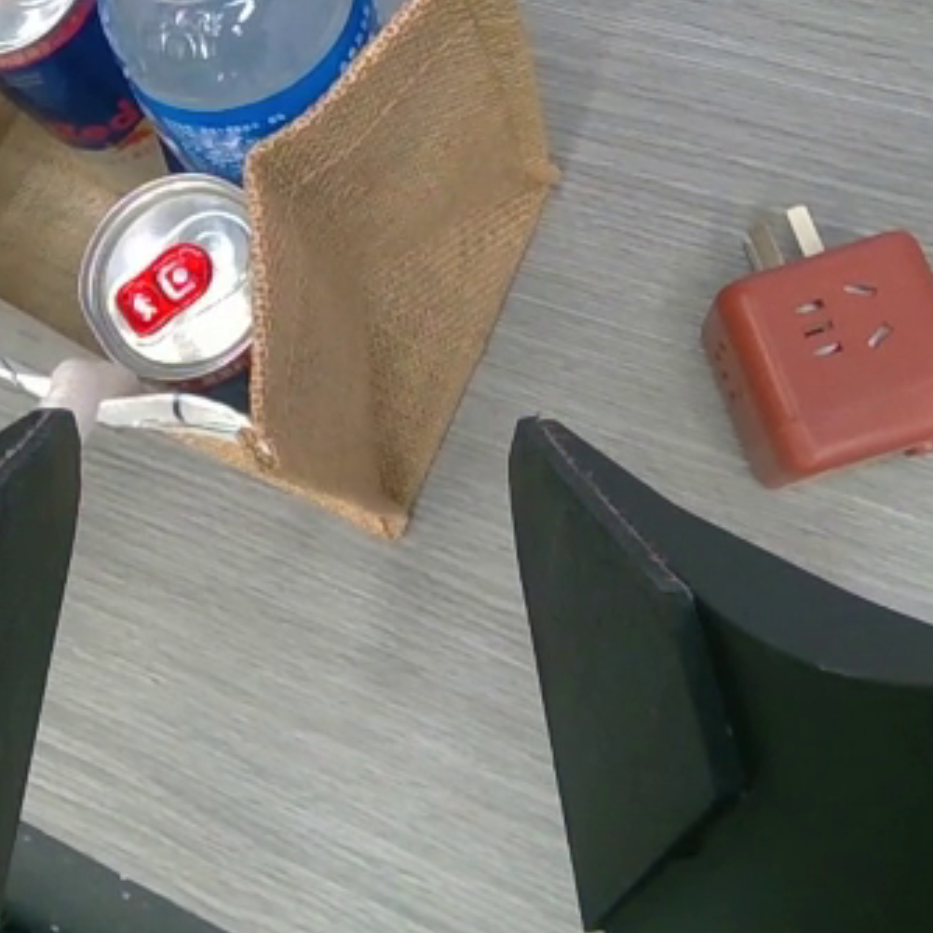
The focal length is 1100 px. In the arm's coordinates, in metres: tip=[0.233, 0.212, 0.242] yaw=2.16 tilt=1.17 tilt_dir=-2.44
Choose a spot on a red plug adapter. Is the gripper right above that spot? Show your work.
Red plug adapter: pixel (839, 356)
Where the gripper would land: (478, 556)
Offset right in the picture ≈ 0.104 m
Offset up in the picture ≈ 0.048 m
Picture right, in the arm's axes = (cos(yaw), sin(yaw)) = (cos(2.16), sin(2.16)) = (-0.556, 0.831)
Picture up, in the arm's axes = (-sin(yaw), cos(yaw)) = (-0.831, -0.556)
Move = offset right × picture right + offset up × picture up = 0.104 × (-0.556, 0.831) + 0.048 × (-0.831, -0.556) = (-0.098, 0.060) m
Goal = tip + move = (0.233, 0.212) + (-0.098, 0.060) = (0.135, 0.272) m
Length of the move = √((-0.098)² + 0.060²) = 0.115 m
Lined up (within 0.02 m)? 0.115 ≥ 0.02, so no
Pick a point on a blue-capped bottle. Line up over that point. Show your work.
Blue-capped bottle: pixel (236, 1)
Where the gripper would land: (478, 556)
Offset right in the picture ≈ -0.025 m
Offset up in the picture ≈ 0.097 m
Picture right, in the arm's axes = (cos(yaw), sin(yaw)) = (cos(2.16), sin(2.16)) = (-0.556, 0.831)
Picture up, in the arm's axes = (-sin(yaw), cos(yaw)) = (-0.831, -0.556)
Move = offset right × picture right + offset up × picture up = -0.025 × (-0.556, 0.831) + 0.097 × (-0.831, -0.556) = (-0.067, -0.075) m
Goal = tip + move = (0.233, 0.212) + (-0.067, -0.075) = (0.166, 0.137) m
Length of the move = √((-0.067)² + (-0.075)²) = 0.101 m
Lined up already (within 0.02 m)? 0.101 ≥ 0.02, so no
